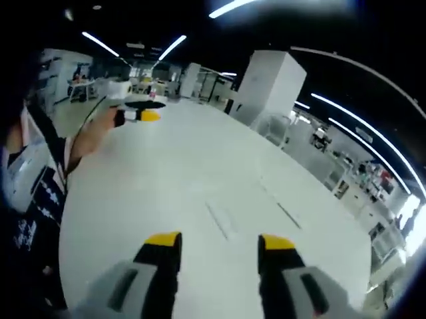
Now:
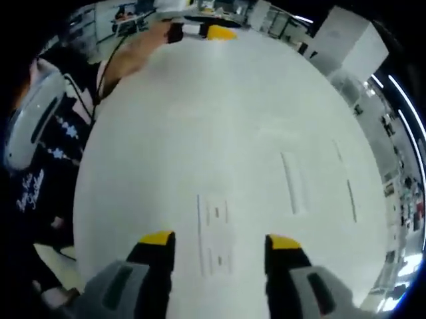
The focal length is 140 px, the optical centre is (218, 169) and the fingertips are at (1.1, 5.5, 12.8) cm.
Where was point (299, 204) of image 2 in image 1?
[229, 231]
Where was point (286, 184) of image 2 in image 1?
[213, 221]
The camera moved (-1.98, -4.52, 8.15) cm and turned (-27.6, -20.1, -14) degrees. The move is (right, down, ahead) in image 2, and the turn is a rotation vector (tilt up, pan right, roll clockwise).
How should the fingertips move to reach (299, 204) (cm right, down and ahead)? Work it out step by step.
Match in image 1: (229, 231)
Lens distortion: significant, but it mostly cancels in the depth
With the camera's turn undone = (229, 231) rotated by (27.6, 20.1, 14) degrees = (271, 169)
Parallax in y = 169 - 204 = -35 px
Pixels from centre = 169 - 169 = 0 px
Depth = (focal length × move down - pixels from centre × move ahead) / parallax = (140 × (-4.52) - 0 × 8.15) / (-35) = (-632.8 - 0) / (-35) = -632.8 / (-35) = 18.1 cm
Right of the camera ≈ 12.3 cm
Down from the camera ≈ 5.3 cm
From the fingertips = (right, down, depth) - fingertips = (12.3, 5.3, 18.1) - (1.1, 5.5, 12.8) = (11.2, -0.2, 5.3) cm
Between the fingers? no
